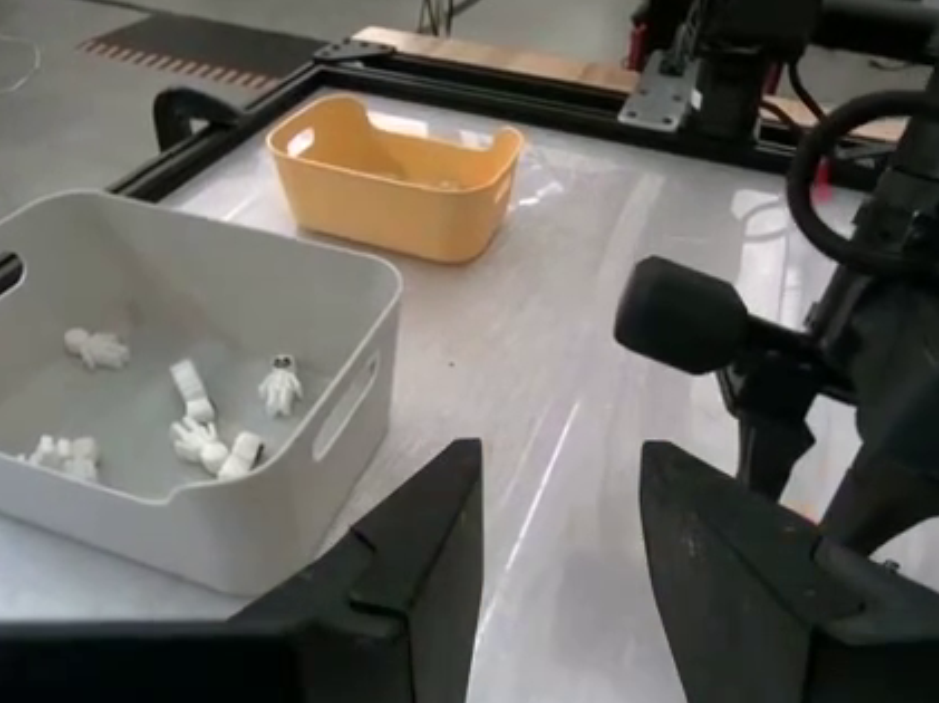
Prompt: Looking down the gripper's axis, how far ahead of the tips is the trays at (x=304, y=474)? Tell me briefly.
Response: 0.135 metres from the fingertips.

Prompt: how much do we shift the wrist sideways to center the fingers on the trays at (x=304, y=474)
Tell me briefly.
Response: 0.082 metres left, roughly.

Prompt: Per the end effector's camera, does it need to go up or down to point at the trays at (x=304, y=474)? Answer in a sentence.
Response: Camera frame says down.

